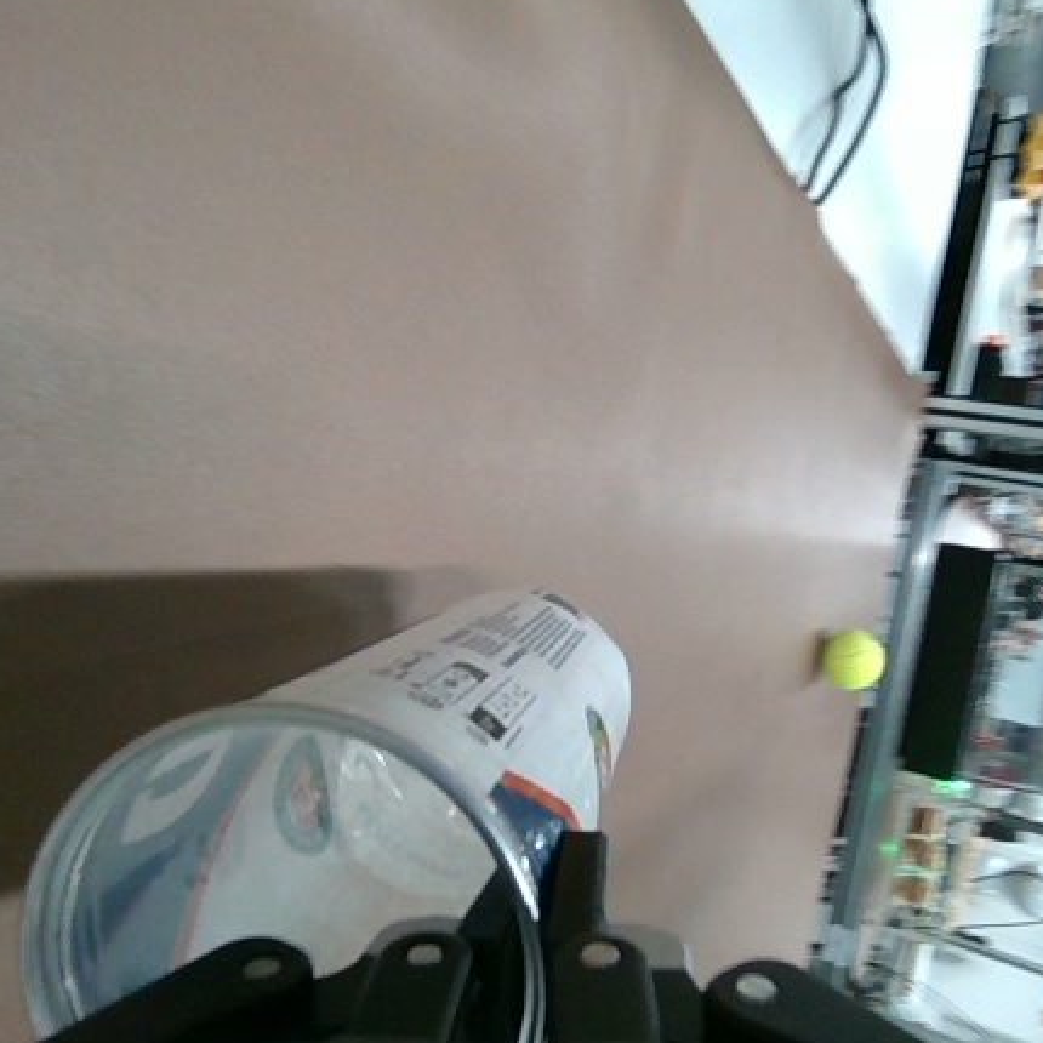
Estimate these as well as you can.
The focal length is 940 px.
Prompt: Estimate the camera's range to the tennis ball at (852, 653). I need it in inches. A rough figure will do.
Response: approximately 41 inches

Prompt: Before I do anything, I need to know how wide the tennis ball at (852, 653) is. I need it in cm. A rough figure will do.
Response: approximately 7 centimetres

